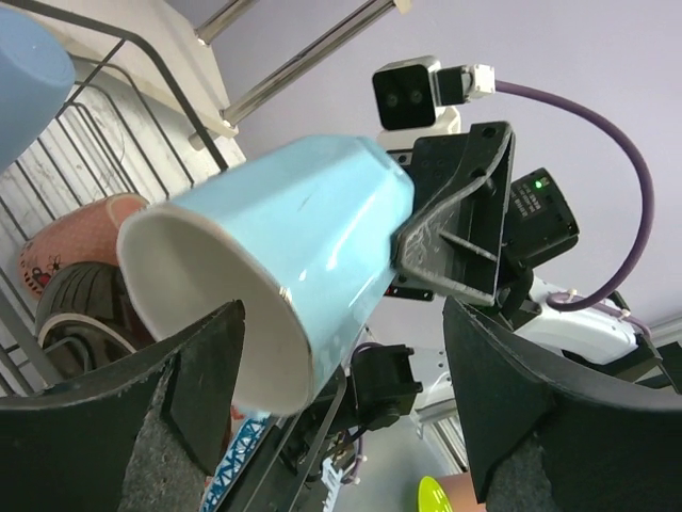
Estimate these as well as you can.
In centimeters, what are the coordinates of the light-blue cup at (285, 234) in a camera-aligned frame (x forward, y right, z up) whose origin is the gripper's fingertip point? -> (-2.9, -1.6, 2.5)
